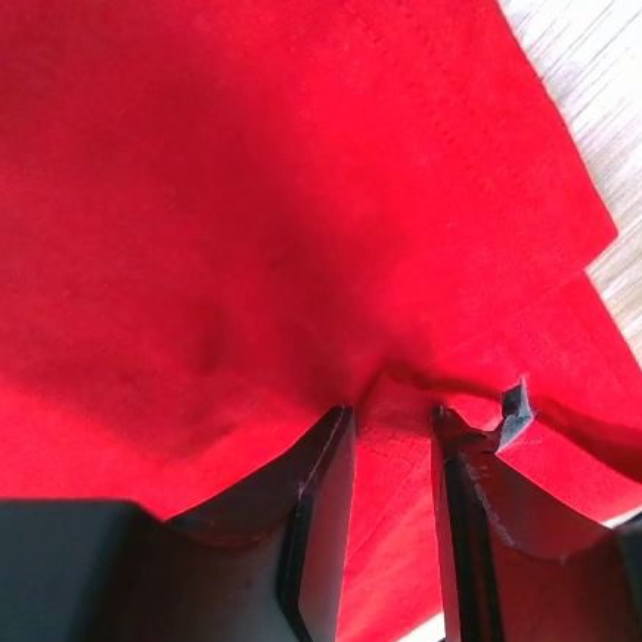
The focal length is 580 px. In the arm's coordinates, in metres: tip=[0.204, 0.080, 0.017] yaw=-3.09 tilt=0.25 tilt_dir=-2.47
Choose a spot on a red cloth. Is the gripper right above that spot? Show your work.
Red cloth: pixel (220, 220)
Spot straight below the gripper: (388, 412)
Gap right in the image: about -0.032 m
Gap up in the image: about 0.057 m
Image right, in the arm's axes = (cos(yaw), sin(yaw)) = (cos(-3.09), sin(-3.09)) = (-0.999, -0.052)
Image up, in the arm's axes = (-sin(yaw), cos(yaw)) = (0.052, -0.999)
Move = gap right * image right + gap up * image up = -0.032 * (-0.999, -0.052) + 0.057 * (0.052, -0.999) = (0.035, -0.055) m
Target = tip + move = (0.204, 0.080) + (0.035, -0.055) = (0.239, 0.025) m
Distance to move = sqrt(0.035^2 + (-0.055)^2) = 0.065 m
Lined up (within 0.02 m)? 0.065 >= 0.02, so no
